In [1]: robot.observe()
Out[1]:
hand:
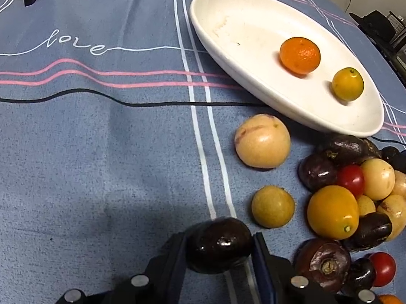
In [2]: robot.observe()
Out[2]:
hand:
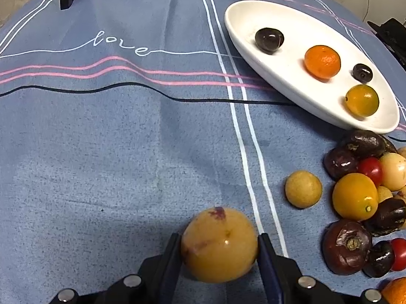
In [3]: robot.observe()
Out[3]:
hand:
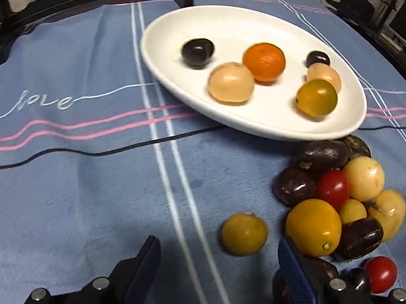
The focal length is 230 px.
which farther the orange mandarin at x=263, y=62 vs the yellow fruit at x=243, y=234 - the orange mandarin
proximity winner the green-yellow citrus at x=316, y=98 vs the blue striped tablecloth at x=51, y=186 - the blue striped tablecloth
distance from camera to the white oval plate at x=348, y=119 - 20 cm
